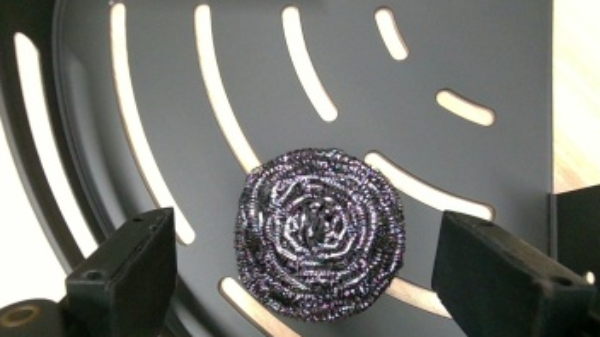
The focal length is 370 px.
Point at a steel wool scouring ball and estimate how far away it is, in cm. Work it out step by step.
Position in the image: (321, 234)
Opposite edges: (320, 148), (320, 320)
Size in the image = 320 - 148 = 172 px
Actual size ≈ 5.5 cm
Depth = focal length × actual size / size in the image = 370 × 5.5 / 172 = 11.8 cm
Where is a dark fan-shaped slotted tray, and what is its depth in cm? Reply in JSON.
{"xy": [461, 50], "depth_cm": 15.5}
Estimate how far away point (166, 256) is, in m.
0.090
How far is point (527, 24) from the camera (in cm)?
15.3
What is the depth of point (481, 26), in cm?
15.5
